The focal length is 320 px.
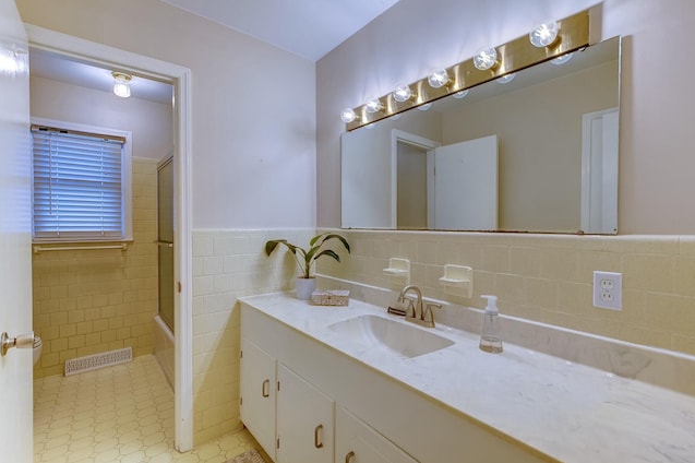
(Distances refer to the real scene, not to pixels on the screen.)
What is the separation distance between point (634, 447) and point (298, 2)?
206 cm

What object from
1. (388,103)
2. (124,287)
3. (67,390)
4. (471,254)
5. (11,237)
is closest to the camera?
(11,237)

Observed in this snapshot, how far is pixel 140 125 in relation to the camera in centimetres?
290

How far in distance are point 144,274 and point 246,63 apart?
6.89 feet

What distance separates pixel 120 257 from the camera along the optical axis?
2.80m

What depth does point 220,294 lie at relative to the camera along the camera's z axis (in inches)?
72.0

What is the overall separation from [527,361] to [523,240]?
41cm

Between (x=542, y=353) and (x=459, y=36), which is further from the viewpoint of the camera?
(x=459, y=36)

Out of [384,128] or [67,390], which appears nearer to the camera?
[384,128]

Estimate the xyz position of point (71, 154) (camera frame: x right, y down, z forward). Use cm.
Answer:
(-222, -62, 260)

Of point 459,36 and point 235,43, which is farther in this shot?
point 235,43

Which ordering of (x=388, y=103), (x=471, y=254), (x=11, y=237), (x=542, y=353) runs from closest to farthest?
(x=11, y=237), (x=542, y=353), (x=471, y=254), (x=388, y=103)

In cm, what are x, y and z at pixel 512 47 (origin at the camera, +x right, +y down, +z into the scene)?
(61, -68, 120)

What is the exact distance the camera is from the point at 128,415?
2044 mm

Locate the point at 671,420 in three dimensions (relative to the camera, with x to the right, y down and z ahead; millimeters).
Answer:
(725, 423, 719)

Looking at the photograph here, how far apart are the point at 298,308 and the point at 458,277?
818 mm

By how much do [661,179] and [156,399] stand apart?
289 centimetres

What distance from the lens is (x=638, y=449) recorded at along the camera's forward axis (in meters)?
0.62

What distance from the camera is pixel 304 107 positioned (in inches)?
84.8

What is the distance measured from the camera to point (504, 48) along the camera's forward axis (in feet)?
3.99

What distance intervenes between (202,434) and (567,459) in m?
1.84

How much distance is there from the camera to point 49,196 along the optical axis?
2.52 m

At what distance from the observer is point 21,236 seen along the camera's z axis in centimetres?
105
